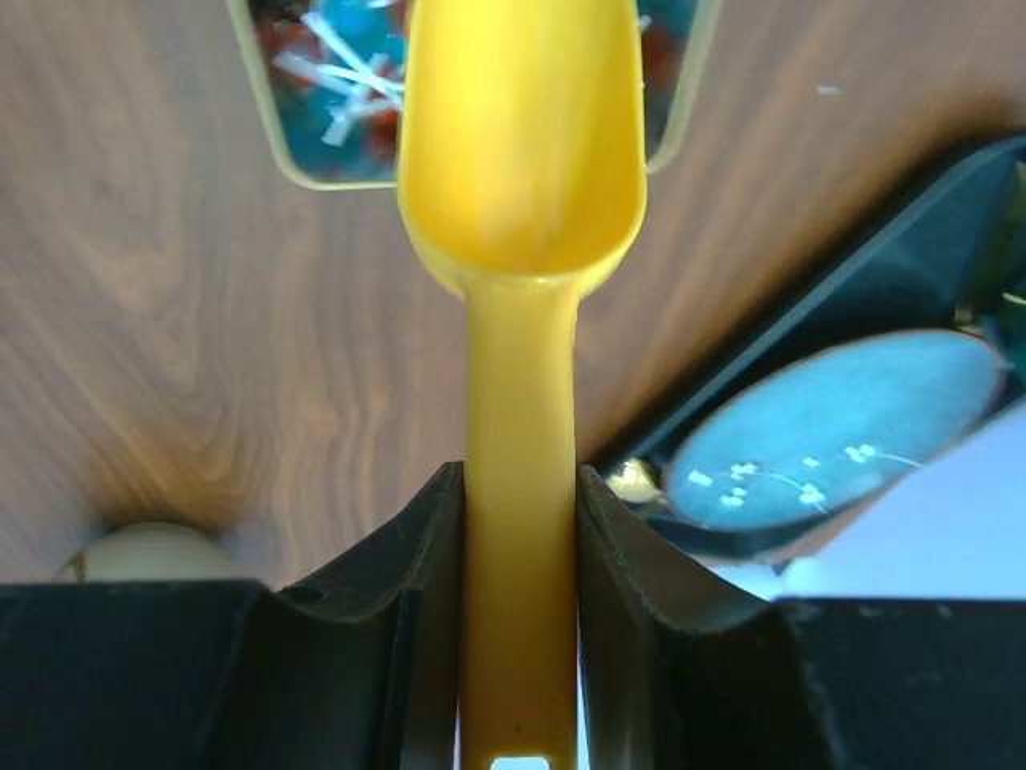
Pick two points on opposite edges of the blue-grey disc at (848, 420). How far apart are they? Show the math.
Physical span ≈ 21.3 cm
Edge pixels: (672, 513), (990, 347)
Span in pixels = √((990 − 672)² + (513 − 347)²) = 359 px
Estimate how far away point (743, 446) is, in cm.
42.1
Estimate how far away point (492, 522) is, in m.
0.12
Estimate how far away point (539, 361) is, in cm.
12.1
